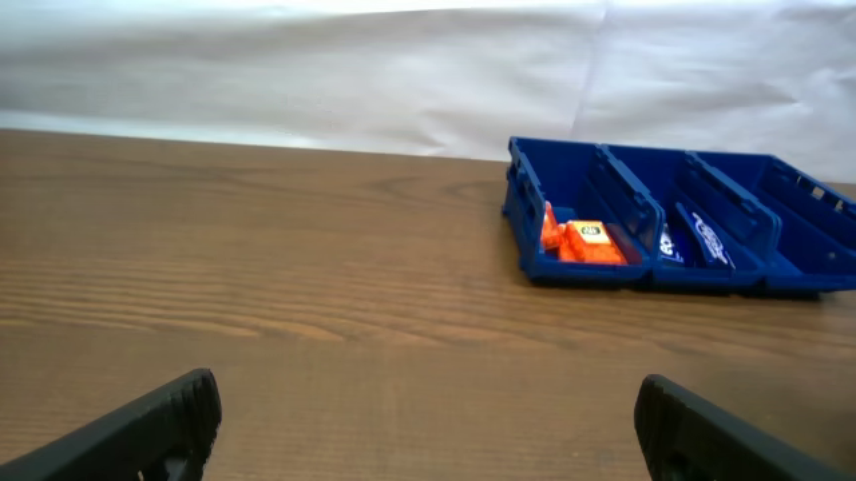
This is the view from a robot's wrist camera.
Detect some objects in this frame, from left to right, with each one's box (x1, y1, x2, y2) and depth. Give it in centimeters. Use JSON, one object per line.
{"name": "blue plastic bin", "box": [503, 138, 856, 293], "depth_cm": 43.8}
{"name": "orange snack package", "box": [540, 202, 563, 250], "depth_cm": 40.6}
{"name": "orange snack package", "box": [558, 223, 582, 262], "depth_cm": 39.9}
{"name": "orange snack package", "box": [559, 220, 627, 265], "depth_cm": 39.1}
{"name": "blue snack package", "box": [659, 223, 685, 267], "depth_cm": 39.9}
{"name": "blue snack package", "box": [675, 202, 736, 270], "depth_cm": 37.6}

